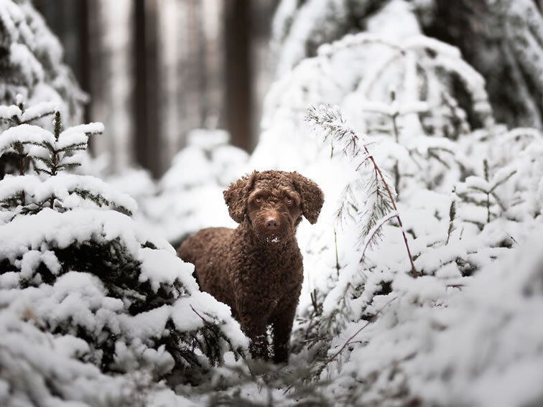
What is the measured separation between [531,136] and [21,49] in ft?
14.7

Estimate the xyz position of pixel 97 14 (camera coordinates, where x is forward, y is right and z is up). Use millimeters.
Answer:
(13046, -5128, 5562)

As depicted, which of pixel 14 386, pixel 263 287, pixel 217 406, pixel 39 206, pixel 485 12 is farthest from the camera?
pixel 485 12

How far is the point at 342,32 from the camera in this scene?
208 inches

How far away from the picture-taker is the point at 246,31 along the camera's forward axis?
10.5 metres

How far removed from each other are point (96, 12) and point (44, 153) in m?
12.4

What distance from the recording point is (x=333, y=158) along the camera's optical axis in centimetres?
384

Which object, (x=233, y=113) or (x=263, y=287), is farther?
(x=233, y=113)

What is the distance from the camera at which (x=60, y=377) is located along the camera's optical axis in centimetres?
153

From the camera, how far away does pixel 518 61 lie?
16.5 ft

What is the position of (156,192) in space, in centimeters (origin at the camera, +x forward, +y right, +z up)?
(851, -220, 22)

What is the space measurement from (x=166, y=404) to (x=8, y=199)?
138 centimetres

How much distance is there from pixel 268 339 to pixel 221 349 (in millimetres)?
739

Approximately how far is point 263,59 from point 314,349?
9.99 meters

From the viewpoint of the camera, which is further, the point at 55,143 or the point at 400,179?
the point at 400,179

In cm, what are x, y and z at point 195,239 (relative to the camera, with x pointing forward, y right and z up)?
(360, -62, -29)

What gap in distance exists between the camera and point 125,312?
2034 millimetres

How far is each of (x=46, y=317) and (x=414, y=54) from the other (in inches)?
161

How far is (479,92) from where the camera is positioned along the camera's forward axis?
430 cm

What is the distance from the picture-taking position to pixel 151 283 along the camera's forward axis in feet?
6.94

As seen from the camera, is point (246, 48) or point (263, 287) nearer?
point (263, 287)

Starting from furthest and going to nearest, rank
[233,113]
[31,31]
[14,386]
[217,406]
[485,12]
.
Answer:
[233,113] → [485,12] → [31,31] → [217,406] → [14,386]

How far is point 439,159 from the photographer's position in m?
3.79
